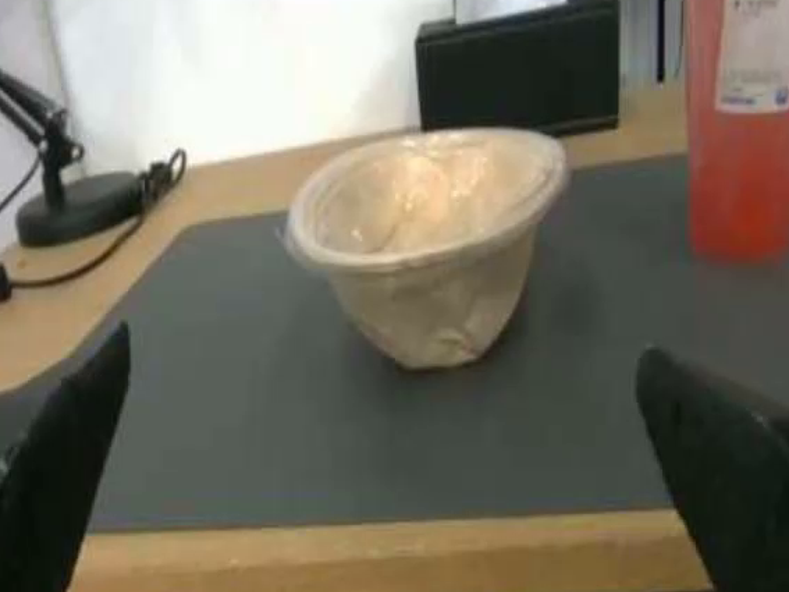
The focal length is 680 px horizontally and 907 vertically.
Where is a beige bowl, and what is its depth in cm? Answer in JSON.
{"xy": [419, 224], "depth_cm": 45.0}
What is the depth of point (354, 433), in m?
0.341
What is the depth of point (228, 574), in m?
0.294
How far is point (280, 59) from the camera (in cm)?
86.1
